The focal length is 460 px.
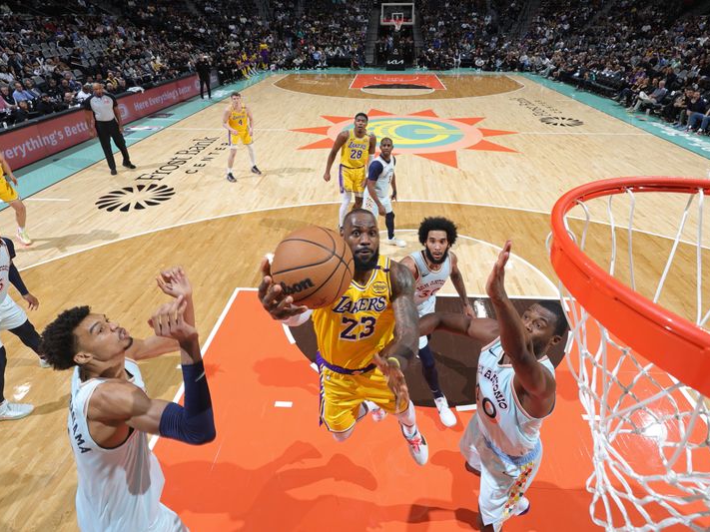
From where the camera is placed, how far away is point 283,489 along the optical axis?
340cm

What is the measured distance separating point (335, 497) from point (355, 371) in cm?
101

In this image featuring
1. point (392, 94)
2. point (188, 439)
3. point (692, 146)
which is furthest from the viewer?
point (392, 94)

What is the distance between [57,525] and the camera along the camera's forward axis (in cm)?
319

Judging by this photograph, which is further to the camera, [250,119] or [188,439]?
[250,119]

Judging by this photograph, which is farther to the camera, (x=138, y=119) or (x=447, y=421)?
(x=138, y=119)

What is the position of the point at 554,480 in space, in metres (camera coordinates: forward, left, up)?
(3.42, -1.50, -1.61)

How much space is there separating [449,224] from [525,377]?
2.12 m

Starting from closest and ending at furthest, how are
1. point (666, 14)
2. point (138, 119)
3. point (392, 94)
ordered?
1. point (138, 119)
2. point (392, 94)
3. point (666, 14)

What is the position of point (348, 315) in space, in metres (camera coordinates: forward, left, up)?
(2.88, 0.04, -0.31)

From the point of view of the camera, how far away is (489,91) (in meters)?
19.9

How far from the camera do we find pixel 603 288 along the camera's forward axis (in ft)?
5.73

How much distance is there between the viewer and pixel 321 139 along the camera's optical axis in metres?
12.8

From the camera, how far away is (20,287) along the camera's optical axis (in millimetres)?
4150

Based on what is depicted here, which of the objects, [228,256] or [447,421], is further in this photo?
[228,256]

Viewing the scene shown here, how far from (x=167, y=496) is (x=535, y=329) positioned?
2.83 metres

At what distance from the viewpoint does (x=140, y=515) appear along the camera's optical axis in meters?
2.22

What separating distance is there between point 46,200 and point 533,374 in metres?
9.57

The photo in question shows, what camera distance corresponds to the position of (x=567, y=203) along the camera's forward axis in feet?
8.26

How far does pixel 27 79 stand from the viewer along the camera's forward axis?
14152mm

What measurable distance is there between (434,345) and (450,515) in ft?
6.25

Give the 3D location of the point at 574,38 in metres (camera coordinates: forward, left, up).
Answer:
(26.95, -13.03, 13.49)

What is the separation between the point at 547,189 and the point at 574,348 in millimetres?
5234
